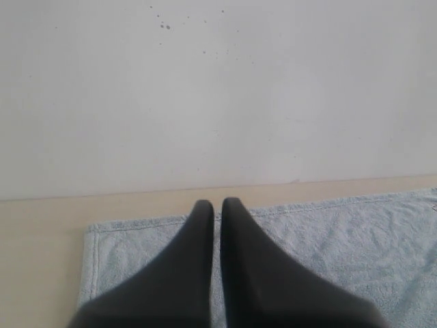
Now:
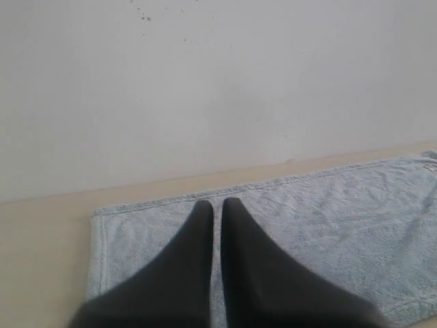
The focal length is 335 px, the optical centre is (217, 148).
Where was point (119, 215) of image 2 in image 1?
[114, 234]
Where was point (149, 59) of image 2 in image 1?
[161, 71]
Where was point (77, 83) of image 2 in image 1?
[82, 89]
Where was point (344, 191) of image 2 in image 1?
[347, 231]
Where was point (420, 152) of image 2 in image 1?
[432, 187]
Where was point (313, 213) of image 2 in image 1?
[313, 257]
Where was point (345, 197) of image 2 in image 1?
[347, 239]
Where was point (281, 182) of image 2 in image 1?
[284, 211]
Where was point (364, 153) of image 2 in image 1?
[373, 181]
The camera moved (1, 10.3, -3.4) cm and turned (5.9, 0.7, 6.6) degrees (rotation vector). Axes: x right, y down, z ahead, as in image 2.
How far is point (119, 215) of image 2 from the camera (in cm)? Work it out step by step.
Match in image 1: (114, 234)
Lens distortion: small
Without the rotation = (114, 234) rotated by (-5.9, -0.7, -6.6) degrees = (119, 284)
Shift in y = 284 - 215 = 69 px
Pixels from centre = 284 - 148 = 136 px
Depth = (focal length · move down - pixels from centre · move ahead) / shift = (335 · 10.3 - 136 · (-3.4)) / 69 = (3450.5 - (-462.4)) / 69 = 3912.9 / 69 = 56.7 cm
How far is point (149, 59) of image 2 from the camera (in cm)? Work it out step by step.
Match in image 1: (161, 71)
Lens distortion: small
Without the rotation = (161, 71) rotated by (-5.9, -0.7, -6.6) degrees = (151, 113)
Shift in y = 113 - 59 = 54 px
Pixels from centre = 113 - 148 = -35 px
Depth = (focal length · move down - pixels from centre · move ahead) / shift = (335 · 10.3 - (-35) · (-3.4)) / 54 = (3450.5 - 119) / 54 = 3331.5 / 54 = 61.7 cm
